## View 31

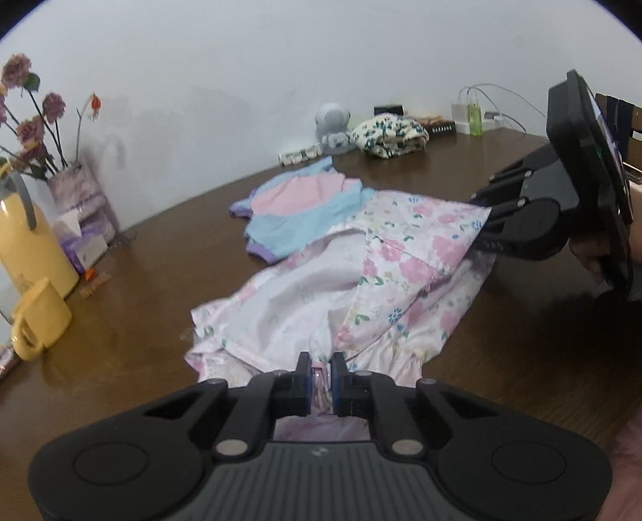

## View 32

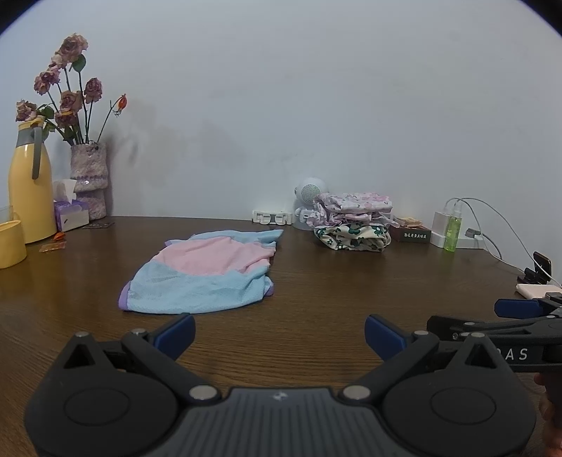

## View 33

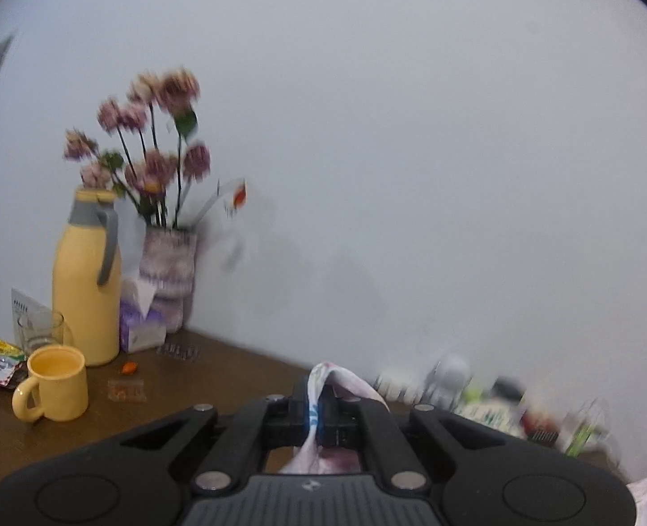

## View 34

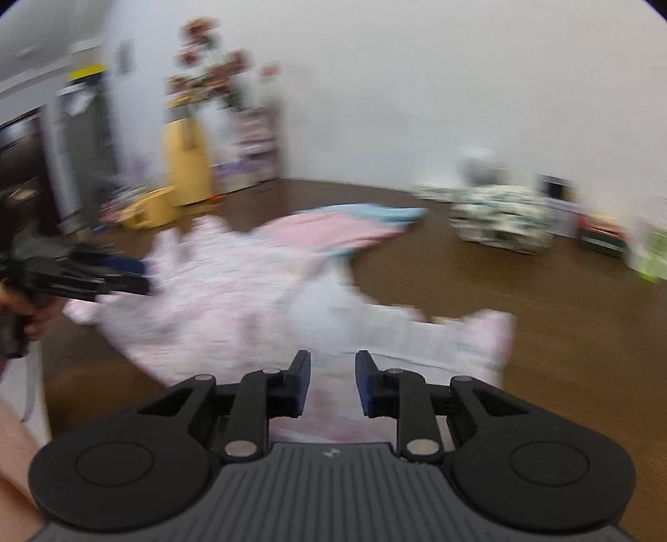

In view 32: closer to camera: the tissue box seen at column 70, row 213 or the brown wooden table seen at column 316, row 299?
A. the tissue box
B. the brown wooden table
B. the brown wooden table
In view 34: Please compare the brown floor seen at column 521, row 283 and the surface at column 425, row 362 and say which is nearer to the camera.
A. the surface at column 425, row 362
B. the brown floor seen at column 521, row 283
A. the surface at column 425, row 362
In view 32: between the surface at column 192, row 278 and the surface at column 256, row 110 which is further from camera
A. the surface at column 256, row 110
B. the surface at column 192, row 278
A. the surface at column 256, row 110
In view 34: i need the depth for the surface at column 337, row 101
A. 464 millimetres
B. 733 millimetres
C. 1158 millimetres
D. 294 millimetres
B. 733 millimetres
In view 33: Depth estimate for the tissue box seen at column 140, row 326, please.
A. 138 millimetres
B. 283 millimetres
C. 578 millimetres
C. 578 millimetres
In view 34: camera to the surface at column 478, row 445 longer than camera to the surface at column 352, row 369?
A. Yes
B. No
B. No
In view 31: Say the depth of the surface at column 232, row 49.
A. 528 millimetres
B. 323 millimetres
A. 528 millimetres
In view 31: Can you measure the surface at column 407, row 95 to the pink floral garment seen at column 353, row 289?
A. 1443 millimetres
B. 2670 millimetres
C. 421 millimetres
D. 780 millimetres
D. 780 millimetres
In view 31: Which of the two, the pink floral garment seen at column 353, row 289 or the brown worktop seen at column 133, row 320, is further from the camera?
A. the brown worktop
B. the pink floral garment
A. the brown worktop
